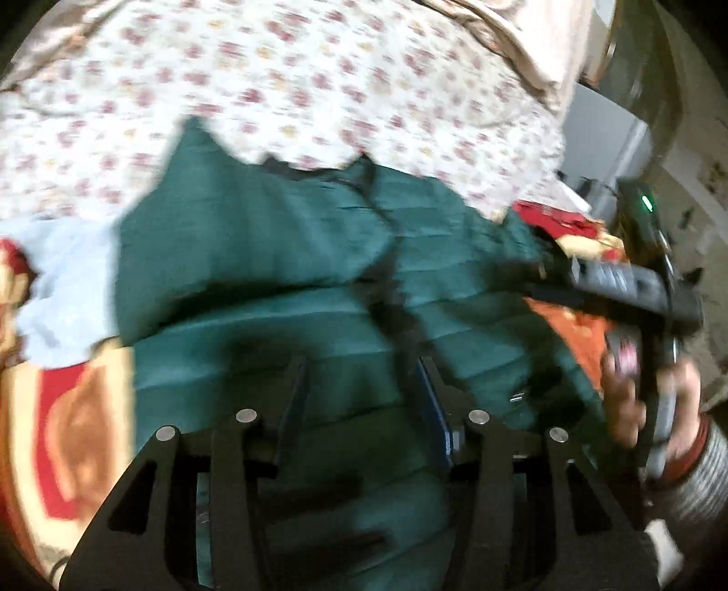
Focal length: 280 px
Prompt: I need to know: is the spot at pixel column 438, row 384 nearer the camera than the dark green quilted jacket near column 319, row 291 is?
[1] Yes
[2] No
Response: [1]

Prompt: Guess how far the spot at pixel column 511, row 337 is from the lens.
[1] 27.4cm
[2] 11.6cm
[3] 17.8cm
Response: [1]

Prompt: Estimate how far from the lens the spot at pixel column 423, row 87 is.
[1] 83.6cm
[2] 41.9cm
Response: [2]

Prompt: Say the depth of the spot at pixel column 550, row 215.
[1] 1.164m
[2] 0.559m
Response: [2]

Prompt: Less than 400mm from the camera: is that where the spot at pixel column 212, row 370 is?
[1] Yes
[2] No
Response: [1]

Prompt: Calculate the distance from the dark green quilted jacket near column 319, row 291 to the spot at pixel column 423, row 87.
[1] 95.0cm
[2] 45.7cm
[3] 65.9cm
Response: [2]

